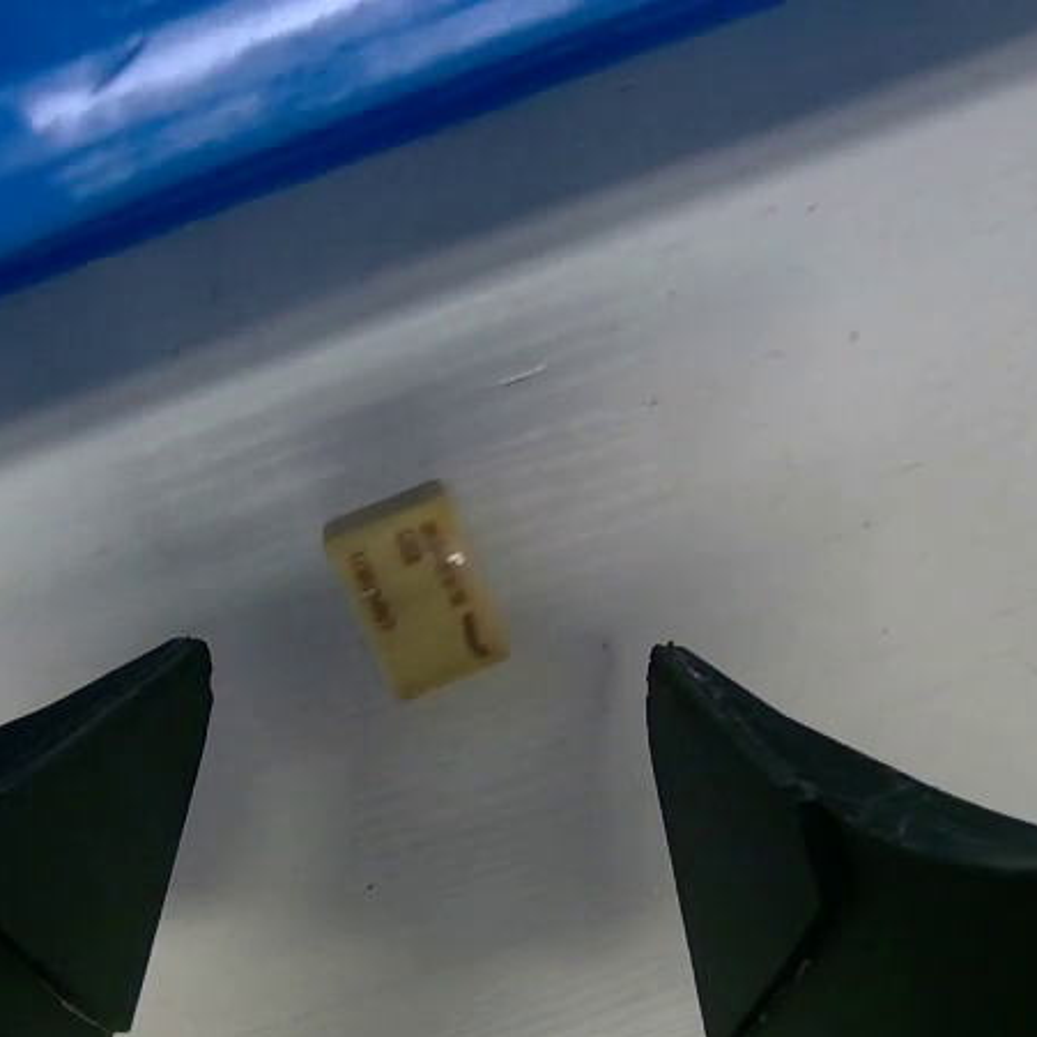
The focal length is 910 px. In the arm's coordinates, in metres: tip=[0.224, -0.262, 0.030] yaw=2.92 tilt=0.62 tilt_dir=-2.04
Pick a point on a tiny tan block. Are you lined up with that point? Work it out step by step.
Tiny tan block: at (398, 552)
Spot straight below the gripper: (419, 647)
Gap right in the picture ~ -0.003 m
Gap up in the picture ~ 0.017 m
Picture right, in the arm's axes = (cos(yaw), sin(yaw)) = (cos(2.92), sin(2.92)) = (-0.976, 0.220)
Picture up, in the arm's axes = (-sin(yaw), cos(yaw)) = (-0.220, -0.976)
Move = gap right * picture right + gap up * picture up = -0.003 * (-0.976, 0.220) + 0.017 * (-0.220, -0.976) = (-0.001, -0.017) m
New position = tip + move = (0.224, -0.262) + (-0.001, -0.017) = (0.223, -0.279) m
Distance to move = sqrt((-0.001)**2 + (-0.017)**2) = 0.017 m
Lined up (within 0.02 m)? 0.017 < 0.02, so yes
